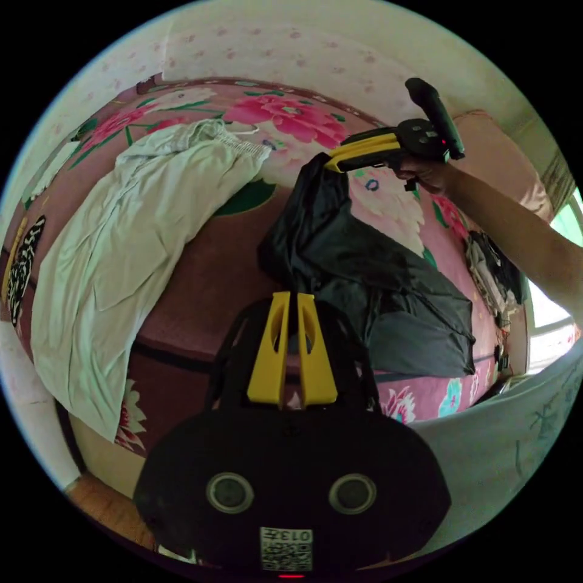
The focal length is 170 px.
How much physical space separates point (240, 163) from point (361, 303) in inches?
14.30

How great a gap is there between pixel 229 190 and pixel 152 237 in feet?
0.504

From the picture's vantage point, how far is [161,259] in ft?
0.635

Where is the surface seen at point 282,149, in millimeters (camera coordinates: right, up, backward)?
(-32, 384, -354)

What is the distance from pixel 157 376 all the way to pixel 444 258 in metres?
0.813

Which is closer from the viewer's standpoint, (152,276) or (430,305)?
(152,276)

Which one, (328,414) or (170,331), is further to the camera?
(170,331)

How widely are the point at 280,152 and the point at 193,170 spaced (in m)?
0.227

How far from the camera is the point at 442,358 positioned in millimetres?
318

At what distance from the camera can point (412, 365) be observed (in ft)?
0.919

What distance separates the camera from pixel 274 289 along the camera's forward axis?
24.3 cm

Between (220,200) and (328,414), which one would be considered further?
(220,200)

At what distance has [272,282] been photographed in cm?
24.5

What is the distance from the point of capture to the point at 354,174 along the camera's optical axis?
0.413 metres

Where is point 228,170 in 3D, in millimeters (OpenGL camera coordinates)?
(-135, 251, -276)

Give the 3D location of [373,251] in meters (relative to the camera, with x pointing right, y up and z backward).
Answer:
(0.155, 0.086, -0.311)

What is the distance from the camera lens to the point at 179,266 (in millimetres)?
212

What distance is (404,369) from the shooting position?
272 mm

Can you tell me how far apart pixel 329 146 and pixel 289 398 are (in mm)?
683

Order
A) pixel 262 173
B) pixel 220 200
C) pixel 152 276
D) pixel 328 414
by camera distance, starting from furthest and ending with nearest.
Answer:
pixel 262 173
pixel 220 200
pixel 152 276
pixel 328 414

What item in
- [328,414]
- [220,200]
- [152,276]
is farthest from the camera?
[220,200]

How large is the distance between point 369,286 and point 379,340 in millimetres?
95

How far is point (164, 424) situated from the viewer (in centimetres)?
15.0
